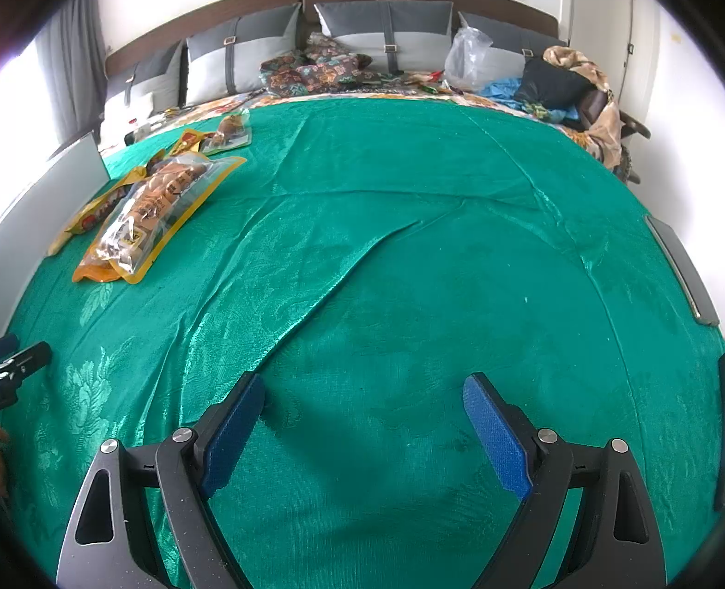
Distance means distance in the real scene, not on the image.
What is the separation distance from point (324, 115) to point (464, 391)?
0.394 meters

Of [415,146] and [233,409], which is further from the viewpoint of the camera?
[415,146]

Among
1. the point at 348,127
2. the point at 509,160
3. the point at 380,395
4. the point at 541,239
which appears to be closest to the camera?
the point at 380,395

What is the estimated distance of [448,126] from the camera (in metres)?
0.320

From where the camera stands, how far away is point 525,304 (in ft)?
0.464

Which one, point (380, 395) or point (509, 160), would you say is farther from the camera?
point (509, 160)

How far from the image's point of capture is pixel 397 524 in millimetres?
80

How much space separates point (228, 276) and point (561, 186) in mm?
321

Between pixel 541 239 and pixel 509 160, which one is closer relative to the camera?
pixel 541 239

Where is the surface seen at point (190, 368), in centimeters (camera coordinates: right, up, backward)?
(-8.5, -3.6, -11.9)

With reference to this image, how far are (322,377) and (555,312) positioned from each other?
13.2 centimetres

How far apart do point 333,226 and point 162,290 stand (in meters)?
0.121

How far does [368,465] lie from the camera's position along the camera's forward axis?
3.75 inches

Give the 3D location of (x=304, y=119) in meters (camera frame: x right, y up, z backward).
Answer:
(-0.080, 0.244, -0.340)

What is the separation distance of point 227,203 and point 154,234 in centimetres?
6.6

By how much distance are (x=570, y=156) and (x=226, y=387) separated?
483mm

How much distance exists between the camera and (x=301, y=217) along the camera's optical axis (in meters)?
0.189

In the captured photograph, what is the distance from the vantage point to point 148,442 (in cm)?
9.2

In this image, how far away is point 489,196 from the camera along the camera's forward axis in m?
0.209

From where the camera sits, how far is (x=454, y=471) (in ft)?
0.302

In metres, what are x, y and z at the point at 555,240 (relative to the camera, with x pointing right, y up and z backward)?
(0.146, 0.041, -0.178)

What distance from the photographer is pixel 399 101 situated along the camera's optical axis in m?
0.403

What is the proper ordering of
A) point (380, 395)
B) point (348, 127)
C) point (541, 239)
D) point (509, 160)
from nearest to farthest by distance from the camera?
point (380, 395), point (541, 239), point (509, 160), point (348, 127)
